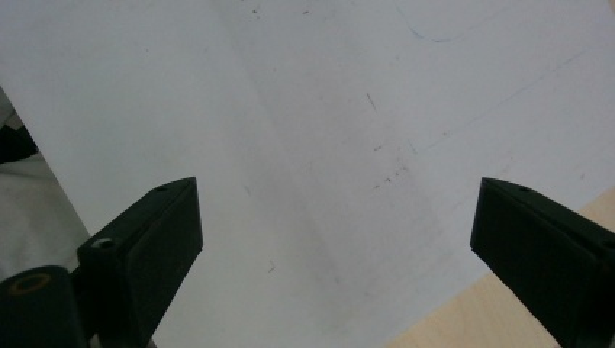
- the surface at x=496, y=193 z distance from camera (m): 0.085
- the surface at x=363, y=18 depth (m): 0.264
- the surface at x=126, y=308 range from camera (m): 0.062
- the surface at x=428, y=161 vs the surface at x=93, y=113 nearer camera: surface at x=93, y=113
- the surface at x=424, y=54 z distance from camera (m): 0.272
